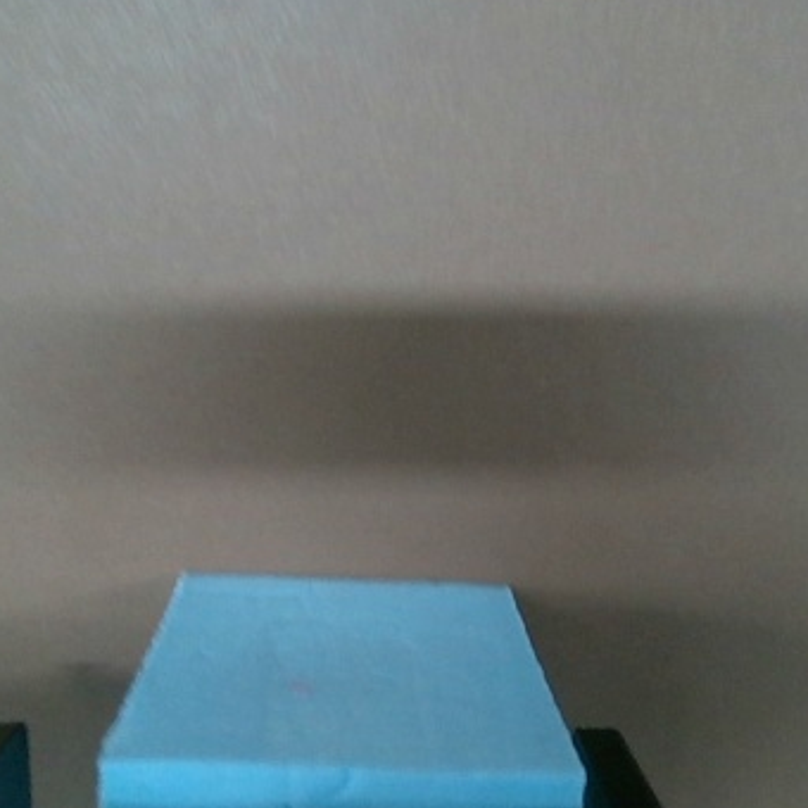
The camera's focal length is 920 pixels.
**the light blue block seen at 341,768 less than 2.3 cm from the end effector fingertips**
No

